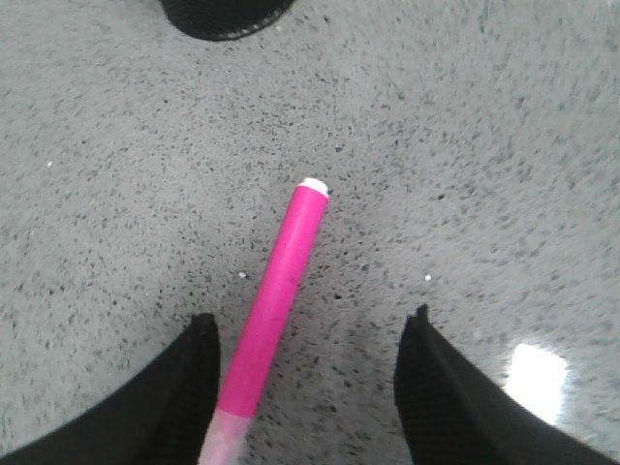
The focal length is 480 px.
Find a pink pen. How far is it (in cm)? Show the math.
Pixel: (246, 377)
Edges: (248, 318), (282, 330)
Apparent span = sqrt((282 - 248)^2 + (330 - 318)^2) = 36 px
Actual span: about 1.4 cm
Depth = focal length * actual span / apparent span = 480 * 1.4 / 36 = 18.7 cm
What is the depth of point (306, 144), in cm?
22.3
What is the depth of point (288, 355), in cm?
19.3
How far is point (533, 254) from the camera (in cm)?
18.9
